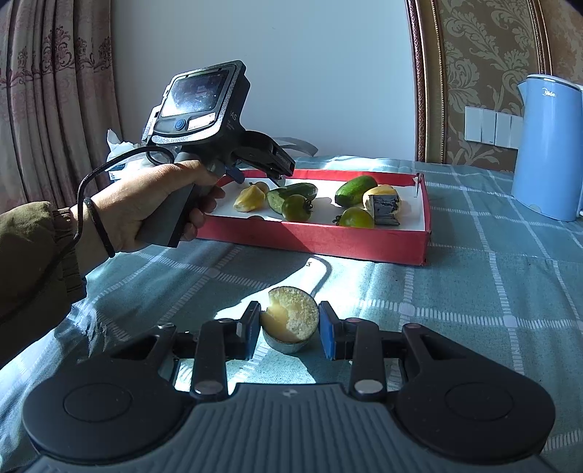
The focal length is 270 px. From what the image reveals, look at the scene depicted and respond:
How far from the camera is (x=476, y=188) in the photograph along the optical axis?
1.272ft

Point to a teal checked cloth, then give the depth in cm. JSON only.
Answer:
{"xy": [492, 309], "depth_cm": 16.9}

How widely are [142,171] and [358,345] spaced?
0.21 meters

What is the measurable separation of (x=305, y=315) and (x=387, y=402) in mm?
76

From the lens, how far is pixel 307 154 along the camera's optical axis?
0.70 m

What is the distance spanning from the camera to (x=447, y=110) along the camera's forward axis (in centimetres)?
52.9

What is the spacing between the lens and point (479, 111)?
1.602 ft

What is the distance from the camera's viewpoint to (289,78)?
2.350 ft

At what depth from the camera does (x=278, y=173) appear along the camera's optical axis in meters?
0.32

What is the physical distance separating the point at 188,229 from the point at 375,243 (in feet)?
0.56

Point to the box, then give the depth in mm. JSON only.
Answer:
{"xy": [317, 240], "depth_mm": 252}

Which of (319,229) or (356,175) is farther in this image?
(356,175)

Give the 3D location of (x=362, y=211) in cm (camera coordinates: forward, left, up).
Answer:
(26.7, -7.4, 3.1)

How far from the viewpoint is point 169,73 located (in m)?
0.85

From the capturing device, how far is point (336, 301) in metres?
0.21

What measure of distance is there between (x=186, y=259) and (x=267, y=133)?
2.170ft

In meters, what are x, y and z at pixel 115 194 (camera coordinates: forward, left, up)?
(0.185, 0.139, 0.039)

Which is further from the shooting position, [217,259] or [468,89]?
[468,89]

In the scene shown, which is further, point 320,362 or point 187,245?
point 187,245

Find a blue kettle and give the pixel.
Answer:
[547,146]
